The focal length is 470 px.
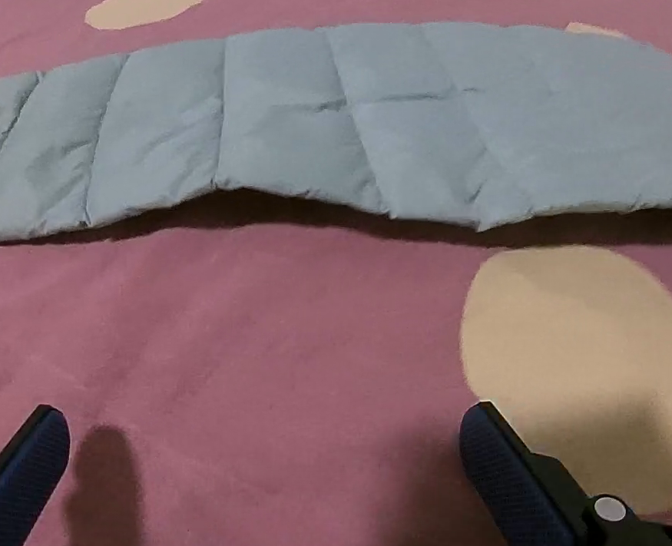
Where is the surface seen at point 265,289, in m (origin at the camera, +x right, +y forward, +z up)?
(-0.021, 0.138, -0.005)

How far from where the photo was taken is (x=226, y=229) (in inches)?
5.93

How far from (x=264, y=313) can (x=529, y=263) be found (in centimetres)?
8.8

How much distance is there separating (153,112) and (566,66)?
0.194 m

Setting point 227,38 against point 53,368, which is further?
point 227,38

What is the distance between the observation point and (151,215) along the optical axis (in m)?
0.153

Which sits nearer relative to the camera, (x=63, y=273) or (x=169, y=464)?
(x=169, y=464)

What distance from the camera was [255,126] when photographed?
0.161 m

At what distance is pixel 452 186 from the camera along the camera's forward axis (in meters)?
0.149

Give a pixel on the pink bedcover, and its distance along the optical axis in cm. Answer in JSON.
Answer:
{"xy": [266, 335], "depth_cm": 12.9}

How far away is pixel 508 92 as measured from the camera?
18.5 centimetres

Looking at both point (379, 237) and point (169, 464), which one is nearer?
point (169, 464)

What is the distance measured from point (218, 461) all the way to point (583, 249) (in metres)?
0.137

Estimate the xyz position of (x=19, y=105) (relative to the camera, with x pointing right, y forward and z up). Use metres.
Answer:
(-0.143, 0.175, 0.079)

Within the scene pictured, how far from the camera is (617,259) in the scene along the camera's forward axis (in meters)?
0.153

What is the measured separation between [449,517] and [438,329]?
0.053 meters

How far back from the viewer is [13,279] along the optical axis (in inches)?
5.33

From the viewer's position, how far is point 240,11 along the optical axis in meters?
0.271
